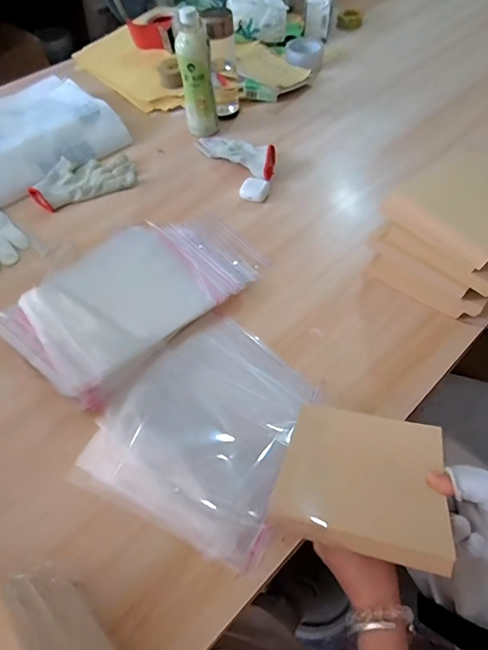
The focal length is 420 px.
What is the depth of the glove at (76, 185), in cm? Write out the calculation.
Edge pixels: (29, 195), (132, 162)
Physical size ≈ 20.2 cm
Apparent size = √((132 - 29)² + (195 - 162)²) = 108 px
Depth = focal length · physical size / apparent size = 420 · 20.2 / 108 = 78.6 cm
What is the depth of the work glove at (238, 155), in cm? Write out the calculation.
Edge pixels: (197, 148), (276, 160)
Physical size ≈ 15.0 cm
Apparent size = √((276 - 197)² + (160 - 148)²) = 80 px
Depth = focal length · physical size / apparent size = 420 · 15.0 / 80 = 78.8 cm
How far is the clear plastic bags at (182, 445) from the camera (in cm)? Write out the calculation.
Edge pixels: (273, 352), (159, 521)
Physical size ≈ 24.9 cm
Apparent size = √((273 - 159)² + (521 - 352)²) = 204 px
Depth = focal length · physical size / apparent size = 420 · 24.9 / 204 = 51.3 cm
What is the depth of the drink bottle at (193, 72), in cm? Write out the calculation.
Edge pixels: (186, 5), (205, 137)
Physical size ≈ 25.3 cm
Apparent size = √((205 - 186)² + (137 - 5)²) = 133 px
Depth = focal length · physical size / apparent size = 420 · 25.3 / 133 = 79.9 cm
